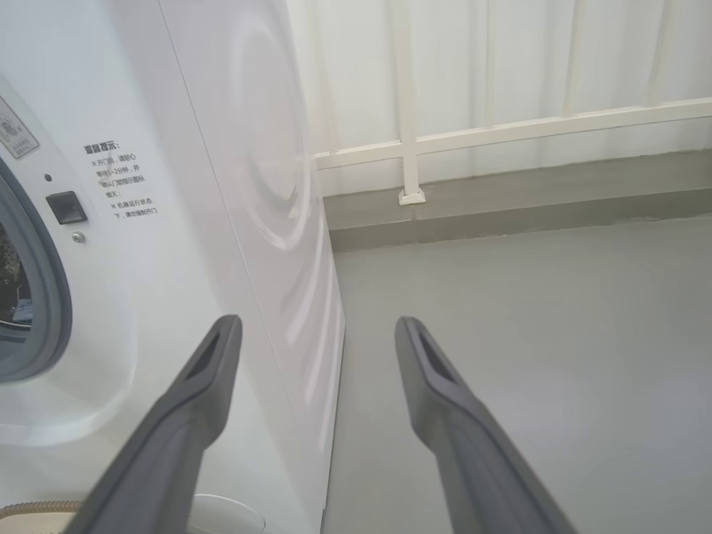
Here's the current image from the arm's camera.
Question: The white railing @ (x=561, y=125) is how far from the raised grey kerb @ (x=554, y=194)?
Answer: I'd say 16.2 centimetres.

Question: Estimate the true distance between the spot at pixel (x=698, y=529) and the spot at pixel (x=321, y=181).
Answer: About 98.5 centimetres.

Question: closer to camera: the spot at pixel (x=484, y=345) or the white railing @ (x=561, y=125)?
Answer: The spot at pixel (x=484, y=345) is nearer.

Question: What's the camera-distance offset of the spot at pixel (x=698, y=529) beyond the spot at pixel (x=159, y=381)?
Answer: Just about 12.4 centimetres.

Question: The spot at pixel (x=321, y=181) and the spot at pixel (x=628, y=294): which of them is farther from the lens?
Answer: That would be the spot at pixel (x=321, y=181).

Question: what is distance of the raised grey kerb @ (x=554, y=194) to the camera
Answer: Maybe 100.9 centimetres.

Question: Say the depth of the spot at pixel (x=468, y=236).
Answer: I'd estimate 100.6 centimetres.

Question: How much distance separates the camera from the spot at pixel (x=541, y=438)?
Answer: 53.1 centimetres, roughly.

